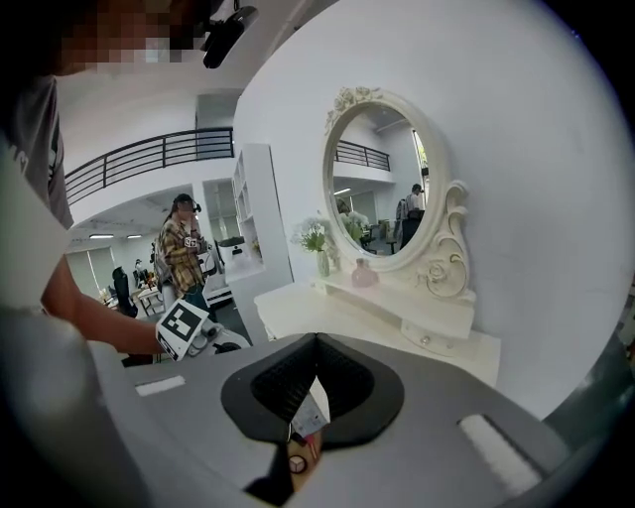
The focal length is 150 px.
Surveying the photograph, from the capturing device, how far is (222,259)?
2300 mm

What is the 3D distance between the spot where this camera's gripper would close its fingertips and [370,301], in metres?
0.43

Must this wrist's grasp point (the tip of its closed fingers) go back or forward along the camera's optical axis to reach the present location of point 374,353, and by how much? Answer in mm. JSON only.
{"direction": "back", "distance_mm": 29}

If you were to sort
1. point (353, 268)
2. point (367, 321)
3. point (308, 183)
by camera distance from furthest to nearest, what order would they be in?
point (308, 183) → point (353, 268) → point (367, 321)

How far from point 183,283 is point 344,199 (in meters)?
1.46

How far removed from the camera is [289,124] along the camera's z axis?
0.83 m

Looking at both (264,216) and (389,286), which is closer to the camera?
(389,286)

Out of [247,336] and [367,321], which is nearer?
[367,321]

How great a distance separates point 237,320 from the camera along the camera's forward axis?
183.5cm

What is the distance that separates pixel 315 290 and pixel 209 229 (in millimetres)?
2980

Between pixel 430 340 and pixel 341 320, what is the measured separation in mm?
308

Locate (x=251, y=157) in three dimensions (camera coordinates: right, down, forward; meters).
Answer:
(-0.599, -0.879, 1.138)

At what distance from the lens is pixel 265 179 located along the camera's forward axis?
1.24 meters

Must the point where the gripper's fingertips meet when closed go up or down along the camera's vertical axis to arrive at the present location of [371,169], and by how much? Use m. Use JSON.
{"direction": "up", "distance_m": 0.384}

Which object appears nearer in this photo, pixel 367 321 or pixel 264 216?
pixel 367 321

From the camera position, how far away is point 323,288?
0.73 metres

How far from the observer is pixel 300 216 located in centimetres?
103.6

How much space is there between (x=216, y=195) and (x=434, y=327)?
413.6 cm

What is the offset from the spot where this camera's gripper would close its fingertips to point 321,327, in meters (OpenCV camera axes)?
(0.020, 0.212, 0.409)

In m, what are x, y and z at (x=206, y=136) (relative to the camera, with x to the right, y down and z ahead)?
(-2.592, -2.766, 2.447)

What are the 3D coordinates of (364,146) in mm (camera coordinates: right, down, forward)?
(179, -424, 494)

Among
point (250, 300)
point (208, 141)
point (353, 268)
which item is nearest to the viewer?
point (353, 268)

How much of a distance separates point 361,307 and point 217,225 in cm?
369.7

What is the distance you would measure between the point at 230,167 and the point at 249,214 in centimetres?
238.9

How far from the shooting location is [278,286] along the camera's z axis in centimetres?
142.6

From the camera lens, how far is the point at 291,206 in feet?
3.68

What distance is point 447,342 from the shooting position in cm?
27.0
